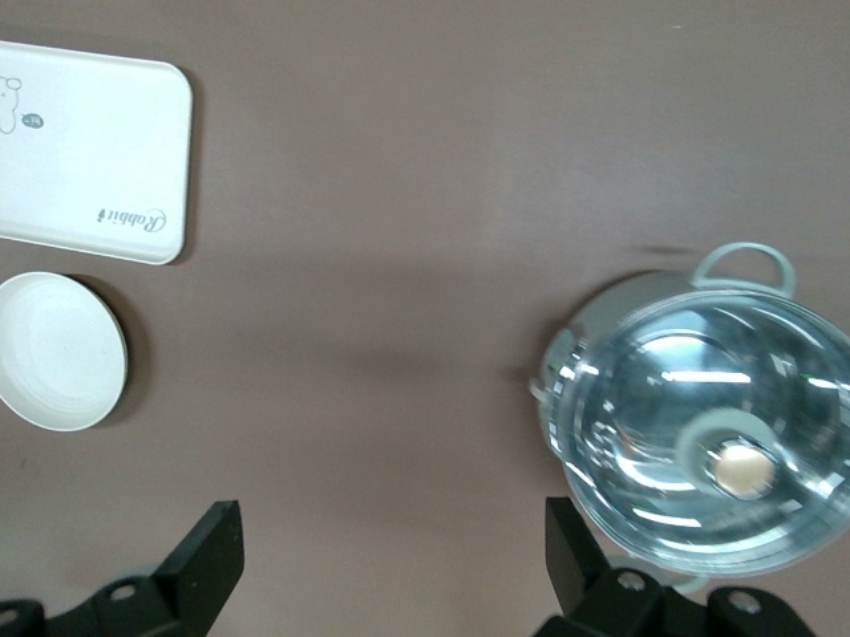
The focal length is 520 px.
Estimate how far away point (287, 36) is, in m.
0.529
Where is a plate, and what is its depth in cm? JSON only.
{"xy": [60, 348], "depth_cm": 64.1}
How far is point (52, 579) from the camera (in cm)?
71.5
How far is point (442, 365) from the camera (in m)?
0.567
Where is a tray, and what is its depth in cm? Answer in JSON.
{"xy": [88, 146], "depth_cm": 58.0}
